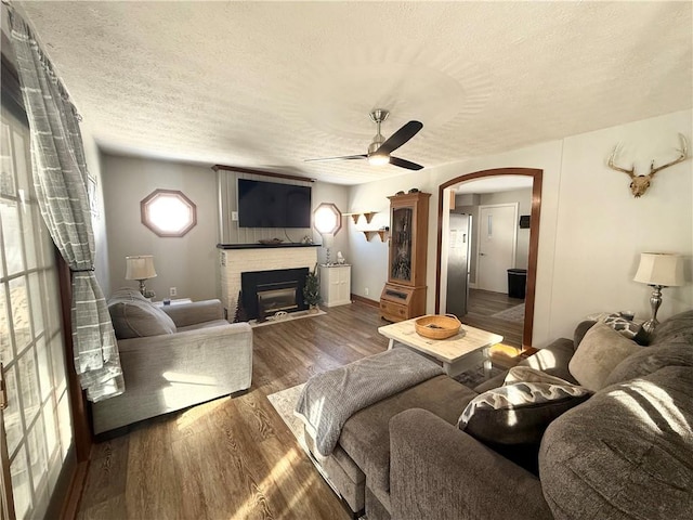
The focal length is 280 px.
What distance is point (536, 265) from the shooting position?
3.10m

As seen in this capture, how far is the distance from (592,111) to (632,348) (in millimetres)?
1791

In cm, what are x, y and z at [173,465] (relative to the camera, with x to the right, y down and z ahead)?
(-102, 121, 165)

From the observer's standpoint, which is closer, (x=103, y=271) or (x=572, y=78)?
(x=572, y=78)

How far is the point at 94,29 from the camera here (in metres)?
1.33

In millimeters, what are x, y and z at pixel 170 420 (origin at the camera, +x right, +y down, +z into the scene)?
(-1279, 1169, 2041)

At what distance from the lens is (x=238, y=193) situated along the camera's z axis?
13.6 feet

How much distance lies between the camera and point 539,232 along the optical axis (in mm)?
3070

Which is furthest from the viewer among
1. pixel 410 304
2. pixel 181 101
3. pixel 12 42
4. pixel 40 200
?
pixel 410 304

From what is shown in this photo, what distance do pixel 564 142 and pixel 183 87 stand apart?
135 inches

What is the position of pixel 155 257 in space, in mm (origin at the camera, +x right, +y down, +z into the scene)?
(-2618, -37, 3848)

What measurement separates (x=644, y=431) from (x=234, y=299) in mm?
4164

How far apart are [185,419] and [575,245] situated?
12.5ft

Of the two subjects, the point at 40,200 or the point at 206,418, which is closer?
the point at 40,200

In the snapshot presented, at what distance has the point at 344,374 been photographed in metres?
1.64

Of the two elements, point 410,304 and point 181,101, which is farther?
point 410,304

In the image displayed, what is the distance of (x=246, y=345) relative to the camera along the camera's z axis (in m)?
2.28

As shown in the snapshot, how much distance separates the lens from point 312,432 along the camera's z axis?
61.7 inches

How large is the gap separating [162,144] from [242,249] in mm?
1611

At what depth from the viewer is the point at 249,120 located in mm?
2373

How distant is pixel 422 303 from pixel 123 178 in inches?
173

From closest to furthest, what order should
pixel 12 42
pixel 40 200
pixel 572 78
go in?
pixel 12 42 → pixel 40 200 → pixel 572 78

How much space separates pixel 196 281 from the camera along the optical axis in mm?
4180
